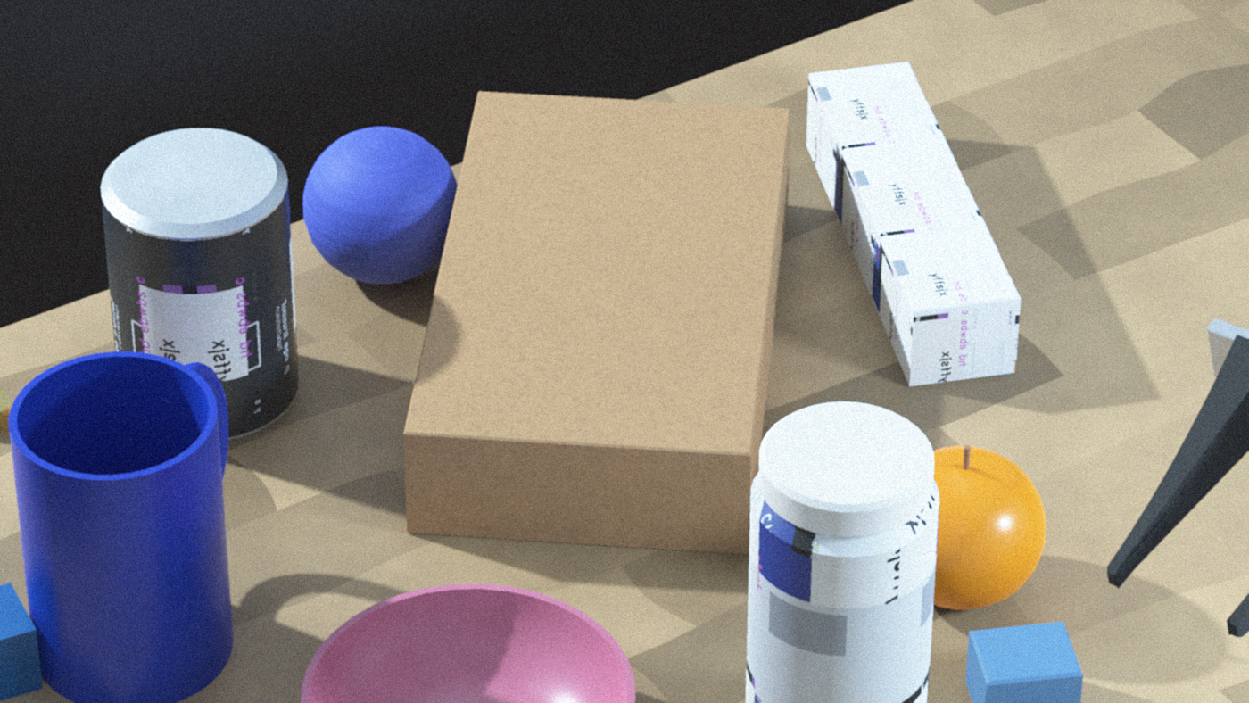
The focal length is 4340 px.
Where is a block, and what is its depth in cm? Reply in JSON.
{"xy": [1023, 665], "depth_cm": 161.7}
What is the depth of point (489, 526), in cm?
171.4
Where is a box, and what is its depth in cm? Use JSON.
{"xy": [602, 325], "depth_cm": 174.4}
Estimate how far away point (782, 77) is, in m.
1.98
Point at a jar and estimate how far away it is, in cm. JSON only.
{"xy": [841, 558], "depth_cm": 151.7}
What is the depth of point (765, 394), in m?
1.78
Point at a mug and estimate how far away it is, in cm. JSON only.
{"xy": [125, 535], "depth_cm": 158.5}
